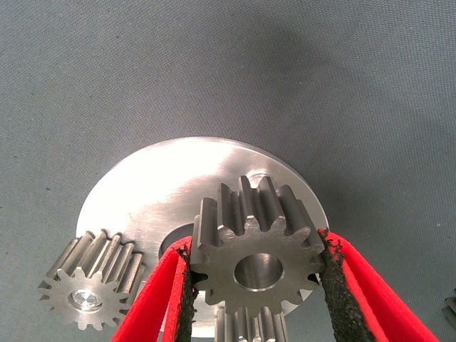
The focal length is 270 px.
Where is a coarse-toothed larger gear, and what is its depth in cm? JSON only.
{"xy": [257, 249], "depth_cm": 7.8}
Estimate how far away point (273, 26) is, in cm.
10.9
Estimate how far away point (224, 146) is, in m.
0.125
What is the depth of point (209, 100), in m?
0.121
